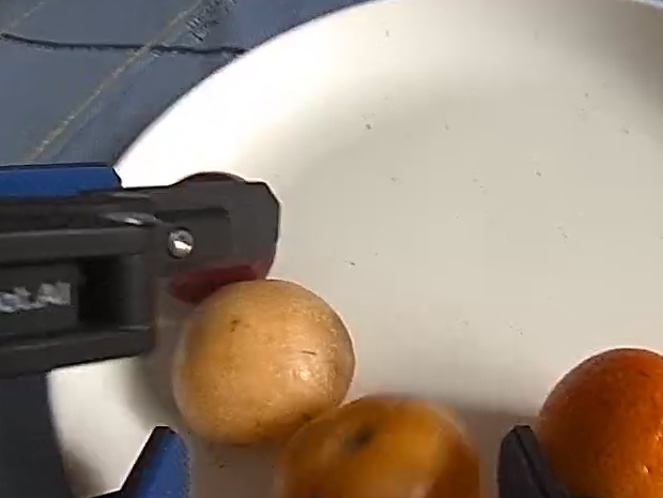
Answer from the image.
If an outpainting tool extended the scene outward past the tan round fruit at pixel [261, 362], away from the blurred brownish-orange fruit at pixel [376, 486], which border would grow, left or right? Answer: Left
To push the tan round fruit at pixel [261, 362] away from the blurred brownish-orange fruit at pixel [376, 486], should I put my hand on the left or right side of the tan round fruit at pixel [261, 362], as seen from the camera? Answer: Right
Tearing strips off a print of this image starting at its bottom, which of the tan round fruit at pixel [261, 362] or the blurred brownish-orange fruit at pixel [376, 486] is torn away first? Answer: The blurred brownish-orange fruit
